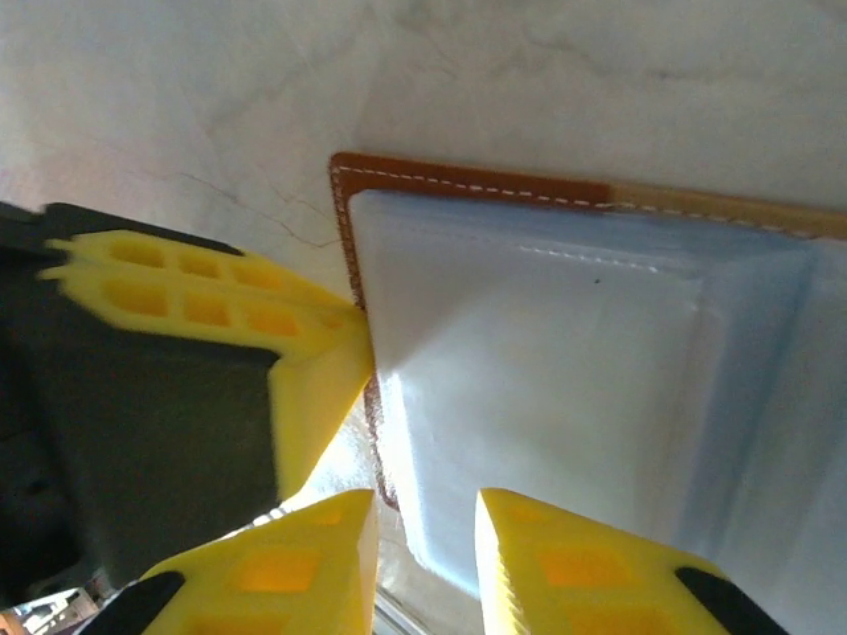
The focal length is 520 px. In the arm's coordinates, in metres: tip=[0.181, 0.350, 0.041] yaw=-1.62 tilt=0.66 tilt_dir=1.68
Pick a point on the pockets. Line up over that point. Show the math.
Pockets: at (556, 384)
Spot straight below the gripper: (474, 460)
Error right in the picture ≈ 0.015 m
Error up in the picture ≈ 0.026 m
Picture right, in the arm's axes = (cos(yaw), sin(yaw)) = (cos(-1.62), sin(-1.62)) = (-0.049, -0.999)
Picture up, in the arm's axes = (-sin(yaw), cos(yaw)) = (0.999, -0.049)
Move = error right × picture right + error up × picture up = 0.015 × (-0.049, -0.999) + 0.026 × (0.999, -0.049) = (0.025, -0.016) m
Target = tip + move = (0.181, 0.350) + (0.025, -0.016) = (0.206, 0.334) m
Distance to move = √(0.025² + (-0.016)²) = 0.030 m
Lined up before moving (within 0.02 m)? 0.030 ≥ 0.02, so no
